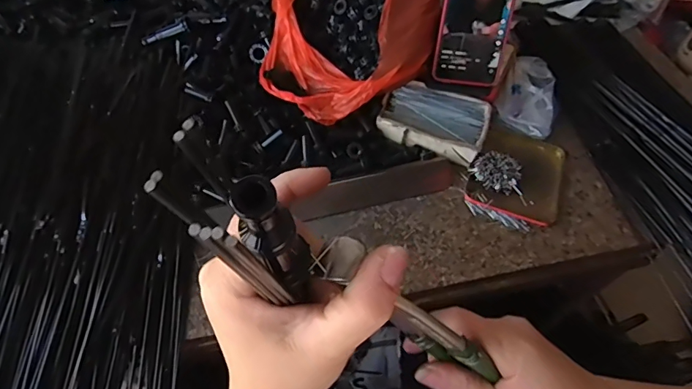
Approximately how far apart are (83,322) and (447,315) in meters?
0.327

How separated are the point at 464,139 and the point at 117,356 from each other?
451 millimetres

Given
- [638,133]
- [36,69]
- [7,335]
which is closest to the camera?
[7,335]

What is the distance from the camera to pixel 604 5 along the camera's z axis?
2.552 ft

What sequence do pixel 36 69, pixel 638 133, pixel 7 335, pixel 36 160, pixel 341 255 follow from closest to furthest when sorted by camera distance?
pixel 341 255, pixel 7 335, pixel 36 160, pixel 36 69, pixel 638 133

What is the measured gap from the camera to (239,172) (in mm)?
524

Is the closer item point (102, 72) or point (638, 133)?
point (102, 72)

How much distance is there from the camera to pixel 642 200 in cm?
55.8

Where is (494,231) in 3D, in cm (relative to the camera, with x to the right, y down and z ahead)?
(16.3, 4.1, 53.0)

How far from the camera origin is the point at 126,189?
457mm

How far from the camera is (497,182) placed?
55.4 cm

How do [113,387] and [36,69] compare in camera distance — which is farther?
[36,69]

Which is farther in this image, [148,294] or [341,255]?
[148,294]

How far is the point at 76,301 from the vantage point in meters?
0.400

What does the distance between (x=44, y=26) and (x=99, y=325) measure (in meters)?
0.444

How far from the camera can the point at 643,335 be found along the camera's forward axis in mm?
1250

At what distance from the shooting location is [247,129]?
53.5 cm

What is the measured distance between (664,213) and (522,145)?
165 mm

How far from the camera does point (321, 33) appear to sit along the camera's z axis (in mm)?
571

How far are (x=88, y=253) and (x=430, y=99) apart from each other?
1.437 feet

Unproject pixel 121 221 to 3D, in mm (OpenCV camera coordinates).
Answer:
(-230, 28, 443)

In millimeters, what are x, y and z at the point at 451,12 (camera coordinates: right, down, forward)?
(121, -214, 549)

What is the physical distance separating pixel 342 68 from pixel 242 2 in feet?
0.615
